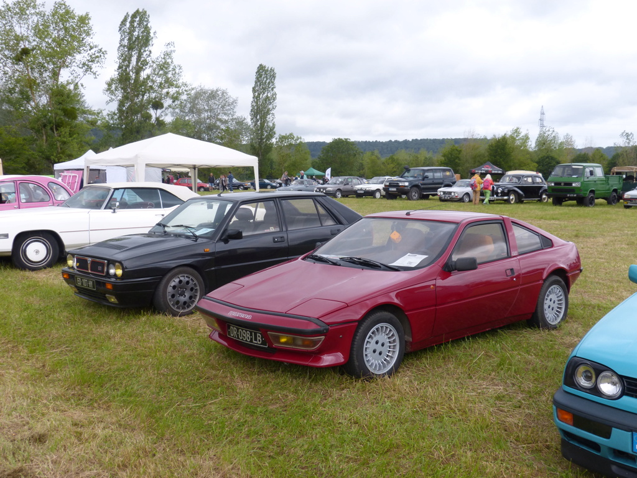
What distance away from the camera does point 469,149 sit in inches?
2950

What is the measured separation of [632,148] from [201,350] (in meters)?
79.2

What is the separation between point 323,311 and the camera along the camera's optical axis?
3738 millimetres

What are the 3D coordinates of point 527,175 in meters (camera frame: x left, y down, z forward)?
(-10.72, -3.26, 26.72)

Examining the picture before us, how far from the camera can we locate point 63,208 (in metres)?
9.03

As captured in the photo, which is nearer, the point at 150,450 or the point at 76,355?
the point at 150,450

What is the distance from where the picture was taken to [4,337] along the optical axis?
5.18 metres

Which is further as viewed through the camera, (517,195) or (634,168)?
(634,168)

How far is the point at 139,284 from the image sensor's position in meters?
5.61

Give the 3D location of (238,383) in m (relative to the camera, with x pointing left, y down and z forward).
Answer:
(0.62, 1.11, 4.02)

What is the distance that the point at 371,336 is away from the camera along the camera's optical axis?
3.95m

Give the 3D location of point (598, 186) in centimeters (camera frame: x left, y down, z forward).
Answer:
(-1262, -237, 2356)

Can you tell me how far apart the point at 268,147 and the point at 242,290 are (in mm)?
62337

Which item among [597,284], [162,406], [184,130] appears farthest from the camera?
[184,130]

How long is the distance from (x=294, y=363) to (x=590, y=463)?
1954mm

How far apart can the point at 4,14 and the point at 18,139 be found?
12.2m

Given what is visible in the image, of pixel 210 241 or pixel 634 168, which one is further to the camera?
pixel 634 168

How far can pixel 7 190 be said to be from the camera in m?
9.78

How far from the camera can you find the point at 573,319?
18.8 ft

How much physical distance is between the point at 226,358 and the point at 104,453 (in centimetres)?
157

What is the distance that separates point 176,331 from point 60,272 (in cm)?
417

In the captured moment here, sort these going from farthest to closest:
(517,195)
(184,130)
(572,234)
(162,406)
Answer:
(184,130) > (517,195) > (572,234) > (162,406)

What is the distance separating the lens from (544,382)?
4.05 metres
